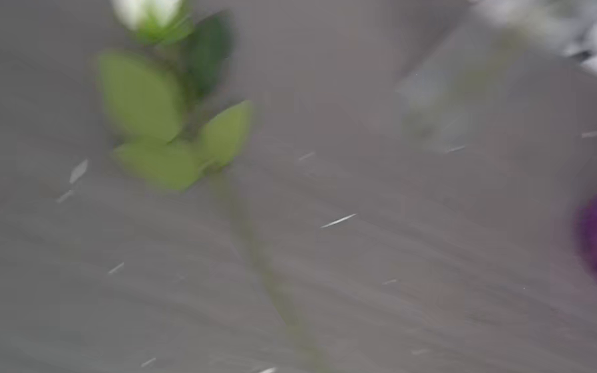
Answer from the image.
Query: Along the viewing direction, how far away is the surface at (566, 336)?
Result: 39.0 cm
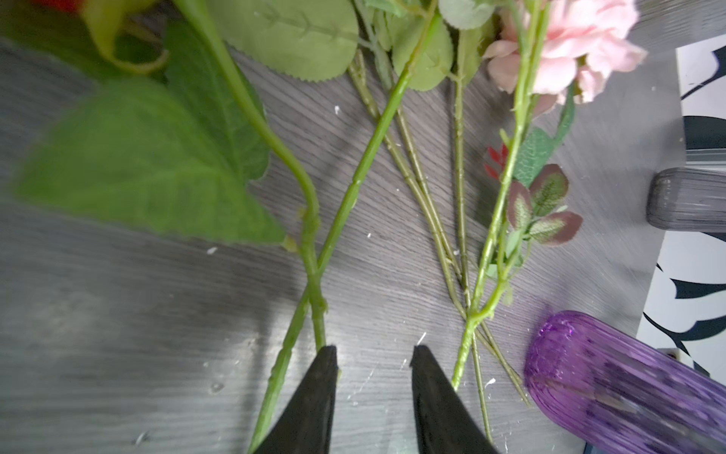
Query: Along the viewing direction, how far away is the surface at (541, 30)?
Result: 10.7 cm
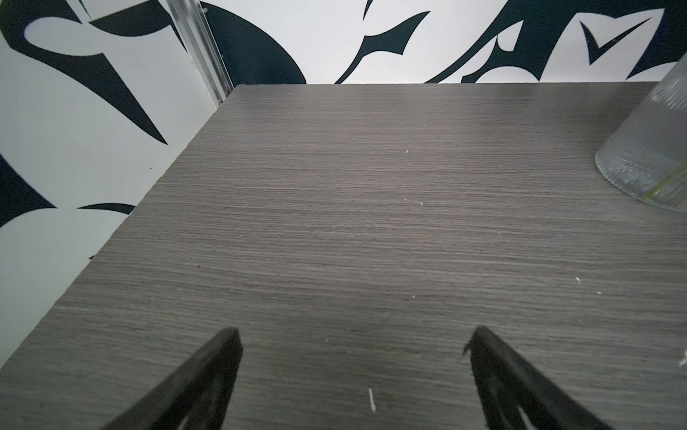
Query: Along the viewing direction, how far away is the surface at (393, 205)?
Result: 22.8 cm
